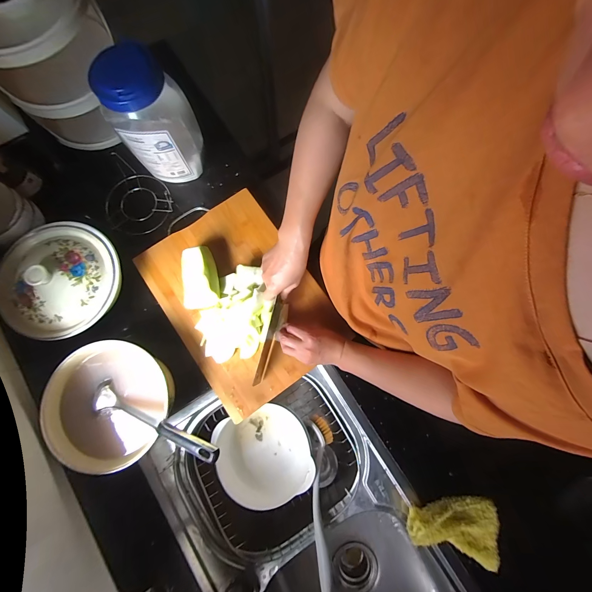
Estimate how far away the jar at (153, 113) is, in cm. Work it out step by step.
Edges: (105, 49), (198, 178)
Real size ≈ 30.9 cm
Size in the image = √((198 - 105)² + (178 - 49)²) = 159 px
Focal length ≈ 270 px
Distance = focal length · real size / size in the image = 270 · 30.9 / 159 = 52.5 cm
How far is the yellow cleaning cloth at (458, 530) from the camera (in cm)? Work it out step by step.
Edges: (408, 508), (498, 539)
Real size ≈ 16.7 cm
Size in the image = √((498 - 408)² + (539 - 508)²) = 95 px
Distance = focal length · real size / size in the image = 270 · 16.7 / 95 = 47.5 cm
